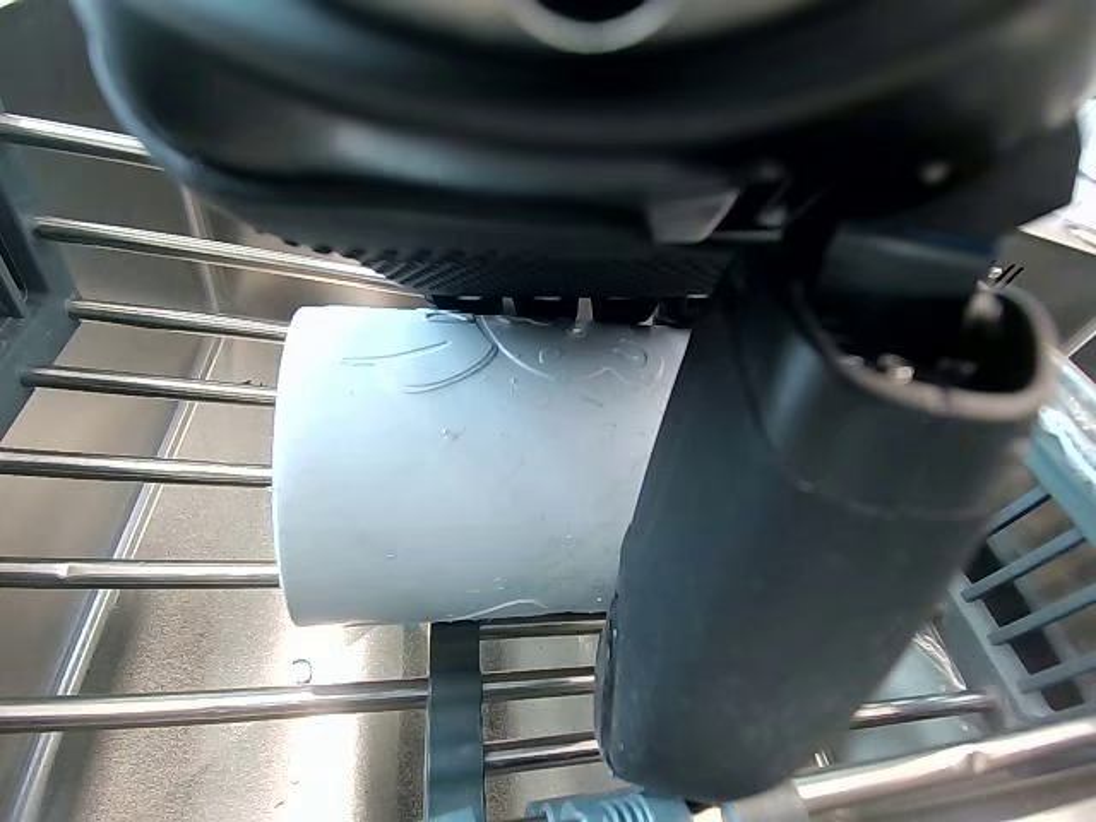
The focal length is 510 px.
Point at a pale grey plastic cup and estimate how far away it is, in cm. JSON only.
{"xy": [461, 461], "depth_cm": 8.5}
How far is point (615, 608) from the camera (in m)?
0.077
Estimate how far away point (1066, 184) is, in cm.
4.3
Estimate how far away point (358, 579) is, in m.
0.084
